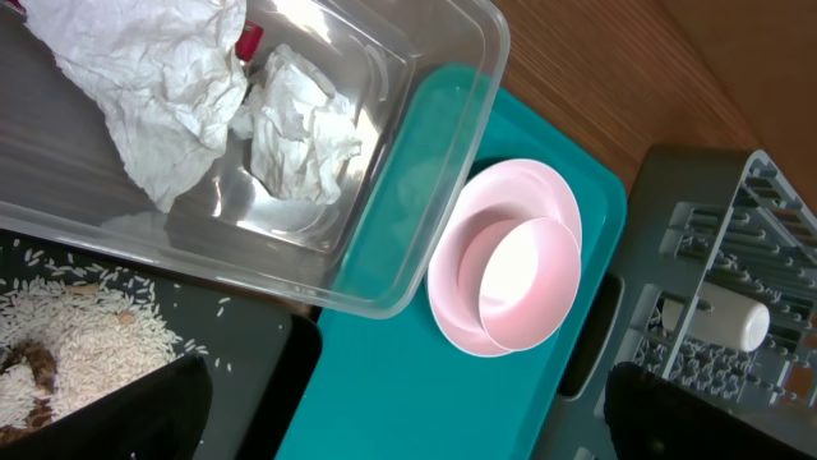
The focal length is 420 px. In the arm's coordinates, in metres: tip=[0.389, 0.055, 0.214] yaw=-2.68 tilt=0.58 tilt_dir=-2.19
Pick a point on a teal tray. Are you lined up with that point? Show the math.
Teal tray: pixel (406, 400)
Where the gripper would land: (248, 225)
Gap right in the image ≈ 0.125 m
Gap up in the image ≈ -0.173 m
Image right, in the arm's axes = (cos(yaw), sin(yaw)) = (cos(-2.68), sin(-2.68)) = (-0.895, -0.445)
Image up, in the arm's axes = (-sin(yaw), cos(yaw)) = (0.445, -0.895)
Move = gap right × image right + gap up × image up = 0.125 × (-0.895, -0.445) + (-0.173) × (0.445, -0.895) = (-0.189, 0.099) m
Target = tip + move = (0.389, 0.055) + (-0.189, 0.099) = (0.200, 0.154) m
Length of the move = √((-0.189)² + 0.099²) = 0.213 m
Lined up (within 0.02 m)? 0.213 ≥ 0.02, so no
